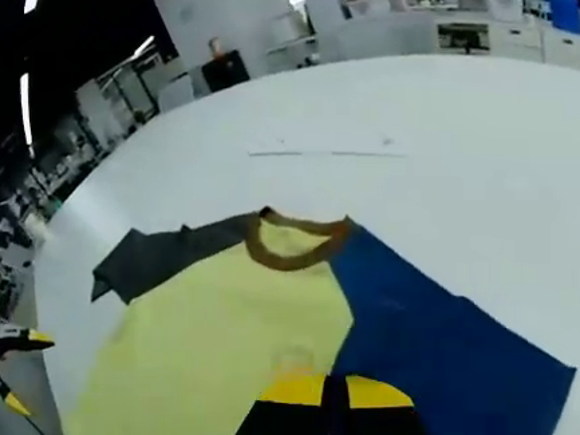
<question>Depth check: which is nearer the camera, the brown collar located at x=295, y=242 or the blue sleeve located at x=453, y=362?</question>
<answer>the blue sleeve</answer>
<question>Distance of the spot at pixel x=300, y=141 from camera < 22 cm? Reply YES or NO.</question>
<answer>NO</answer>
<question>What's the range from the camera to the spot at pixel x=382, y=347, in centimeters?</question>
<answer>17.8 cm</answer>
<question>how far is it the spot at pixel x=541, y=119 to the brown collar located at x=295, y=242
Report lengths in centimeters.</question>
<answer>43.1 cm</answer>
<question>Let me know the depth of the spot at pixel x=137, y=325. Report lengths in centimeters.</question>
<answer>29.5 cm</answer>
